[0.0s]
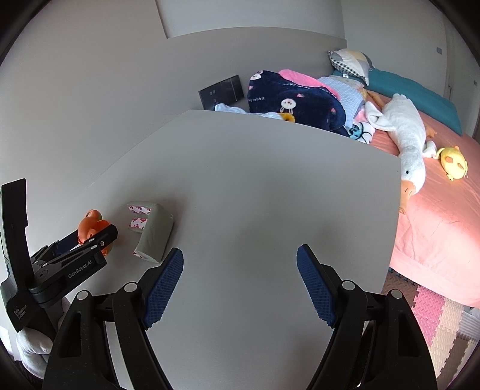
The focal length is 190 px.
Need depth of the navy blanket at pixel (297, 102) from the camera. It's 0.419 metres away.
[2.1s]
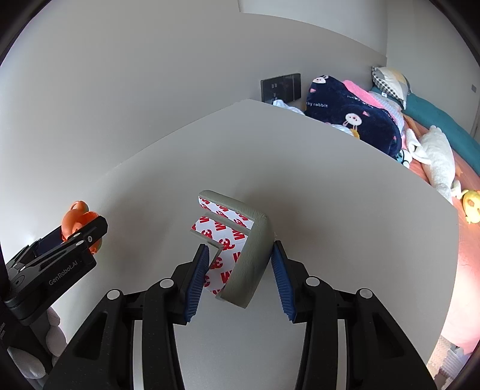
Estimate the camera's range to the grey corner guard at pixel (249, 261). It's roughly 0.098 metres from the lens.
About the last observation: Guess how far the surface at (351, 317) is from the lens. Roughly 0.059 metres from the viewpoint.
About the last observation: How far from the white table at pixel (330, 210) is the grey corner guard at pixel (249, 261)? They're about 0.116 metres apart.
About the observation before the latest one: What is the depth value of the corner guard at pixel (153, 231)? 0.164 metres.
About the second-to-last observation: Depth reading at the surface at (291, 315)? Its depth is about 0.118 metres.
